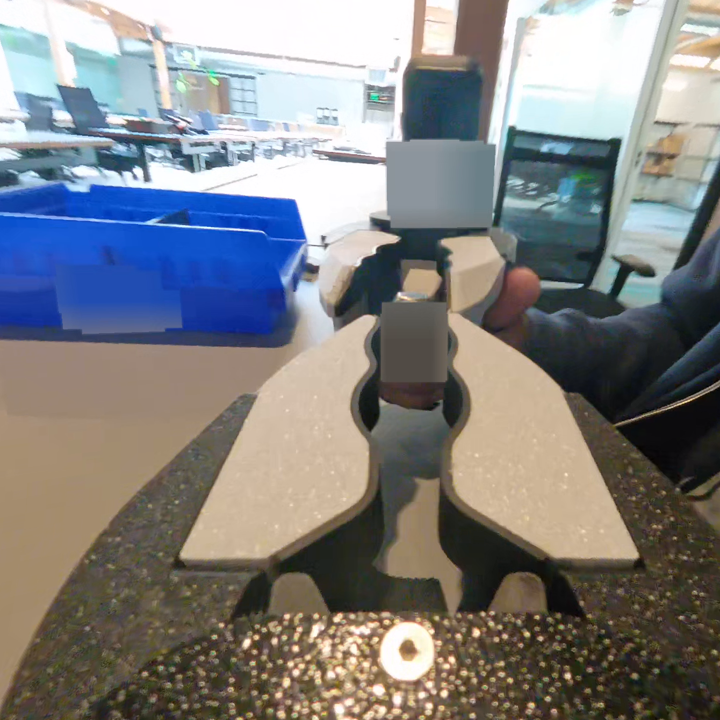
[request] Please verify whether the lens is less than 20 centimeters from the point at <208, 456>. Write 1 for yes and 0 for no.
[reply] 1
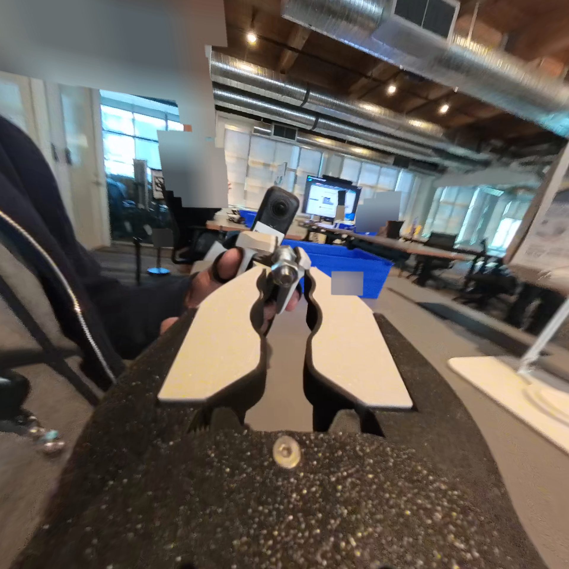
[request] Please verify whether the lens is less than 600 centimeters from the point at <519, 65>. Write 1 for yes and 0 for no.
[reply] 1
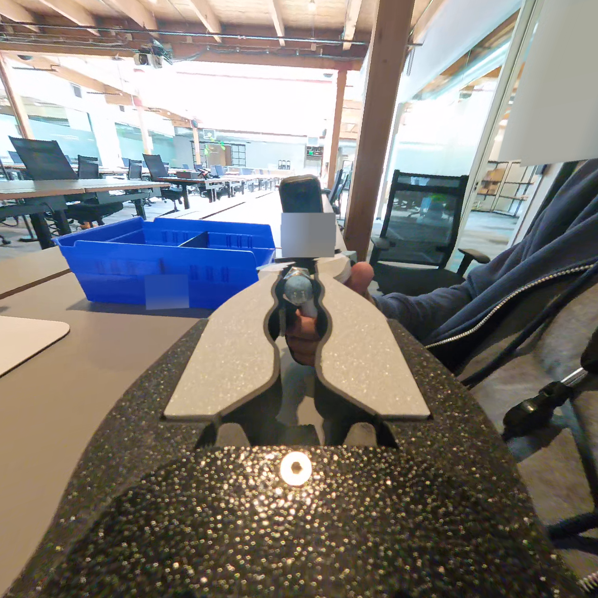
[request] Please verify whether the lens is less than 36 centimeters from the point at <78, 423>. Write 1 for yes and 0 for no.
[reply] 1
